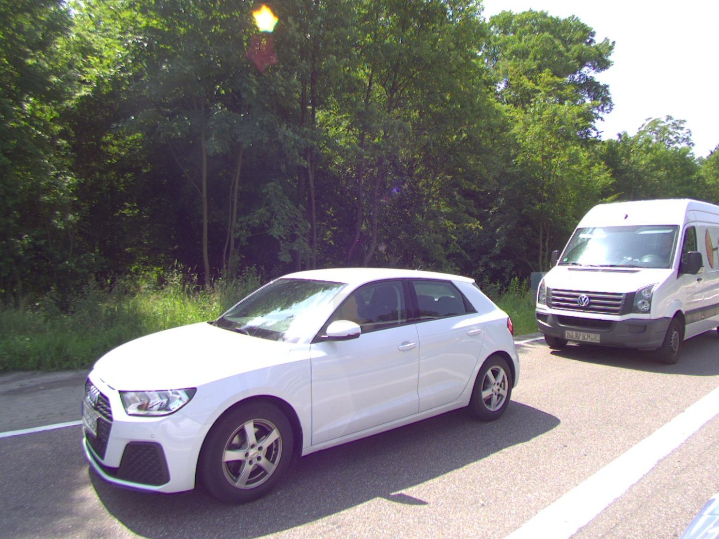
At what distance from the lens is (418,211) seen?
1845cm

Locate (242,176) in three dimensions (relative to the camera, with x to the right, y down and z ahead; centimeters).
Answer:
(-405, -310, 1644)

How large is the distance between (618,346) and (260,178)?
39.9 ft

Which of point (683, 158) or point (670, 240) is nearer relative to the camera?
point (670, 240)

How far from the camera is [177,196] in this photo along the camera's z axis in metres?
17.2

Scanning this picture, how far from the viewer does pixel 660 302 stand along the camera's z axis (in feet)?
23.0

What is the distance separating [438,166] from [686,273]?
13099 mm

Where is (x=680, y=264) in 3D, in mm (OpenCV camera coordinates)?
(4880, -74, 7496)

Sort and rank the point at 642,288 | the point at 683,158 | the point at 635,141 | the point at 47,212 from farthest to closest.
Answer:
the point at 683,158 > the point at 635,141 > the point at 47,212 > the point at 642,288

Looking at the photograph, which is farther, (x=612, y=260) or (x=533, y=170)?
(x=533, y=170)

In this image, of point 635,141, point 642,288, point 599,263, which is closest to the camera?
point 642,288

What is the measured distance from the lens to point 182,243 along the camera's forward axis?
67.6 ft

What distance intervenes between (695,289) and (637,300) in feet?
4.94

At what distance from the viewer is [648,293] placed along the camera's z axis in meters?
7.10

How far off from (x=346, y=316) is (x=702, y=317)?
273 inches

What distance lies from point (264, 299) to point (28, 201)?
1100 centimetres

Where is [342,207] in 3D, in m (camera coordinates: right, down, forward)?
(-0.66, -2.32, 18.69)

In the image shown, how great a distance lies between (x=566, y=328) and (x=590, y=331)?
0.37 meters

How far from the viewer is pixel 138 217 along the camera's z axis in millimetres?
15312

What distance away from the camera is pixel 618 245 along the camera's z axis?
919cm

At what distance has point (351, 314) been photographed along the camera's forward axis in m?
4.20

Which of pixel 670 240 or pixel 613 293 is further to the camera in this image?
pixel 670 240

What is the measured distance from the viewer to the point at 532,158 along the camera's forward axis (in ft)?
104
